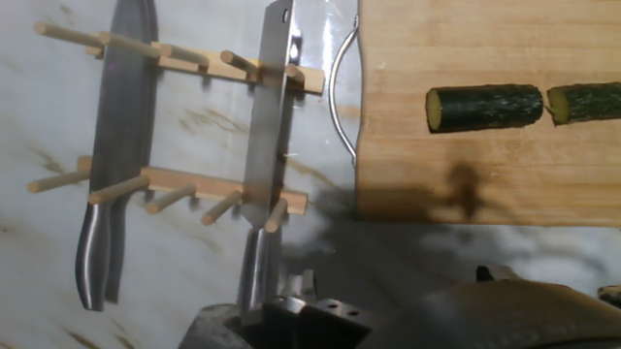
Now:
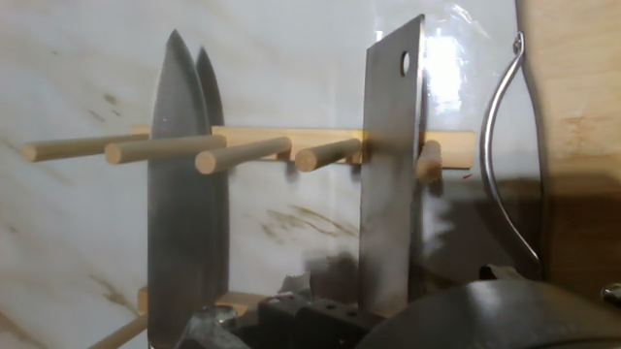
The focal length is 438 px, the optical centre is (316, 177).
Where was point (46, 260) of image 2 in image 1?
out of view
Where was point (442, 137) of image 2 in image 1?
[306, 71]
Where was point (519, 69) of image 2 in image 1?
[355, 37]
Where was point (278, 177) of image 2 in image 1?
[196, 87]
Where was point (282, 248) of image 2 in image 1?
[194, 137]
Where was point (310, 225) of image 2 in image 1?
[216, 123]
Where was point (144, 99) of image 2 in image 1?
[95, 14]
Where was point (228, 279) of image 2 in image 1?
[150, 156]
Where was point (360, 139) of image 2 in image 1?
[256, 65]
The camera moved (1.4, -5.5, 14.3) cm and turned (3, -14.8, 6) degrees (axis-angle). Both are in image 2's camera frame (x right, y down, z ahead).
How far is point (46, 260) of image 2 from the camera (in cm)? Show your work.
Match in image 1: out of view, so can't triangulate
Depth by eye ≈ 33.6 cm
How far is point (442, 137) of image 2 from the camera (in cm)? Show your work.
Match in image 1: (306, 71)
Lens distortion: small
Corrected for the turn = (306, 71) rotated by (-3, 14.8, -6) degrees = (410, 88)
Parallax in y = 88 − 137 = -49 px
Pixels from centre = 88 − 177 = -89 px
Depth = (focal length × move down − pixels from centre × move ahead) / parallax = (438 × (-5.5) − (-89) × 14.3) / (-49) = (-2409 − (-1272.7)) / (-49) = -1136.3 / (-49) = 23.2 cm
